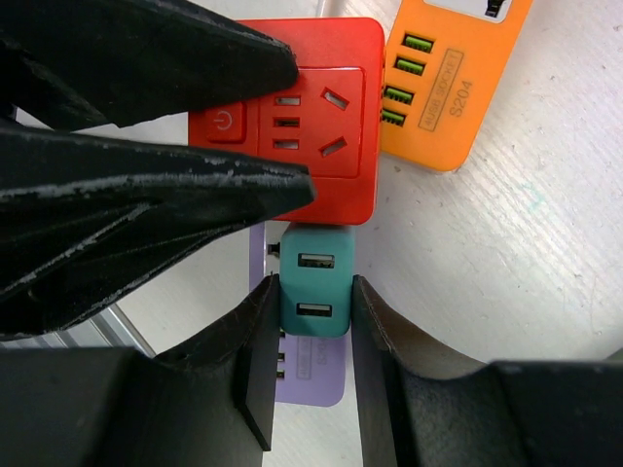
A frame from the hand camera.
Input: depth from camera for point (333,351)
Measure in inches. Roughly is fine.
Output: Around 7 inches.
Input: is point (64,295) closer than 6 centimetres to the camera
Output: no
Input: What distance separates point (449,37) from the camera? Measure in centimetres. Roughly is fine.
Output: Looks like 15 centimetres.
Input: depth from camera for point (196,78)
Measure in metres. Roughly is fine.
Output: I'd say 0.10 metres.
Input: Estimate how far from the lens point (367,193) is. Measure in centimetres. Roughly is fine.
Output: 11 centimetres from the camera.
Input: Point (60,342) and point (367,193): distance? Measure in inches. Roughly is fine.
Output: I get 10 inches.
